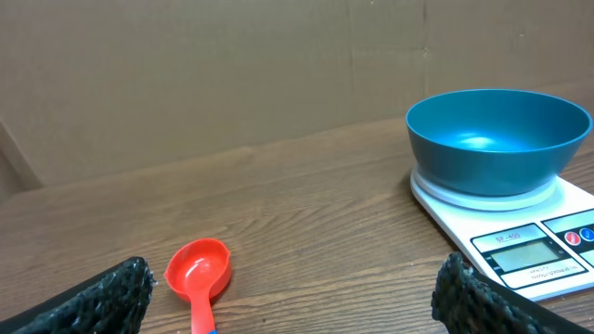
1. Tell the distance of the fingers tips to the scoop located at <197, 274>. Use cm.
Roughly 25.4 centimeters.
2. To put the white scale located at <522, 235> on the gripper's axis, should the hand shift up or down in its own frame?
It's down.
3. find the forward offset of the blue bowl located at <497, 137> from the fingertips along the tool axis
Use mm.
It's 287 millimeters.
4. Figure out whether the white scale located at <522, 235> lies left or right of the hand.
It's right for the white scale located at <522, 235>.
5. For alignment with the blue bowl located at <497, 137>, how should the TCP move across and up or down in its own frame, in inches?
Move the gripper 10.0 inches right and 2.4 inches down.
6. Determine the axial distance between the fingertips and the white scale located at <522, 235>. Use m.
0.151 meters.
